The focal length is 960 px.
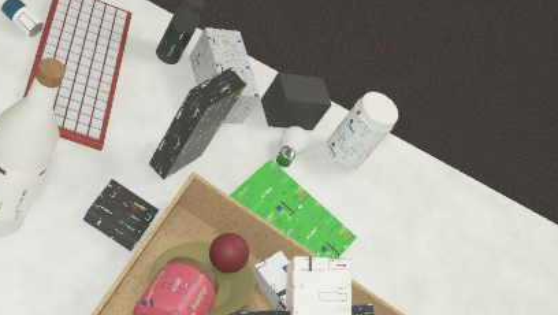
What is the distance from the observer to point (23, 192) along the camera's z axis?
3.913 ft

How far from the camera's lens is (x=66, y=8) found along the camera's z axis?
1.544m

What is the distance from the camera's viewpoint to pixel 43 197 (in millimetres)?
1329

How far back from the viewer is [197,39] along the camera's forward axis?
1.664 meters

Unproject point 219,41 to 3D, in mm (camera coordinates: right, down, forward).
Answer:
(-97, -187, 1570)

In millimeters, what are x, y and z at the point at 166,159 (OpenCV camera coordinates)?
(-168, 3, 1419)

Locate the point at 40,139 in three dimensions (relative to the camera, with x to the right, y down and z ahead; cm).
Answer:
(-28.2, -2.2, 112.6)

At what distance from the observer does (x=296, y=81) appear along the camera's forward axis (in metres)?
1.598

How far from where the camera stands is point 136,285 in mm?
1307

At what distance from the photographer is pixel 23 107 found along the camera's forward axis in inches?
43.68

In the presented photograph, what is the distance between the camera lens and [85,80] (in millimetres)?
1471

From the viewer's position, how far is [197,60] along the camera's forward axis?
1.597 metres
